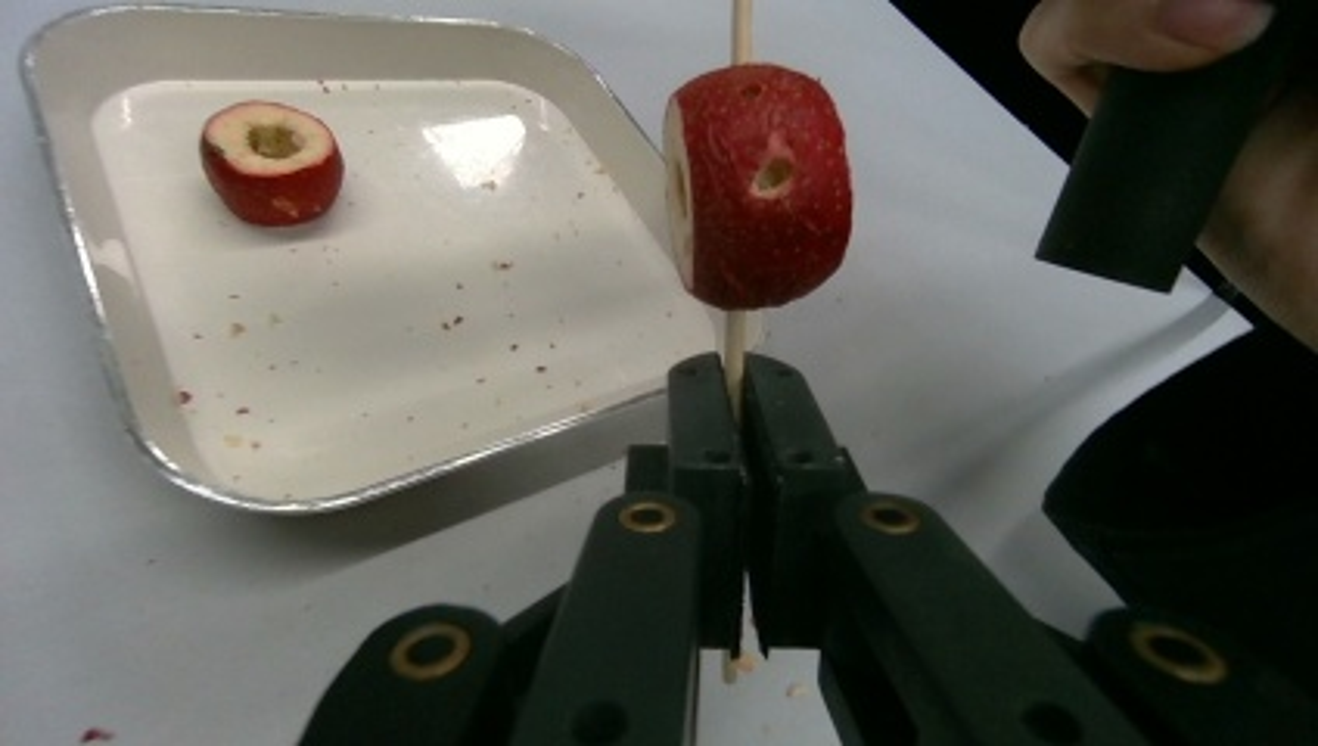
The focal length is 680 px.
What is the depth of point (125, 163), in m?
0.162
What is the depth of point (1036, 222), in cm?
34.5
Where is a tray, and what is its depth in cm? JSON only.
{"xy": [349, 349], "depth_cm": 15.4}
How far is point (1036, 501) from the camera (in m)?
0.217
